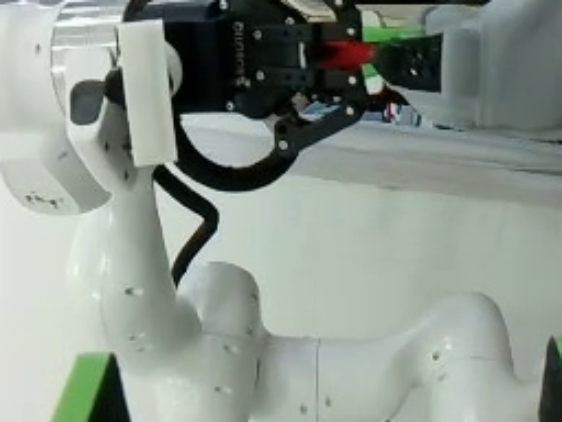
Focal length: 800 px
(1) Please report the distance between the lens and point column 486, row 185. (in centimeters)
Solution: 201.4cm
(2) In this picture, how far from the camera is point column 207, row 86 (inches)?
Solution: 18.6in
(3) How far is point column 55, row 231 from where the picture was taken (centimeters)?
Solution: 195.5cm
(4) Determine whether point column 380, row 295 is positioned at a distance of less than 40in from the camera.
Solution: no
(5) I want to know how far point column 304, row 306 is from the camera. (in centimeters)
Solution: 206.3cm
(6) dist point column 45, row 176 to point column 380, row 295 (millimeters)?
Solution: 1576mm
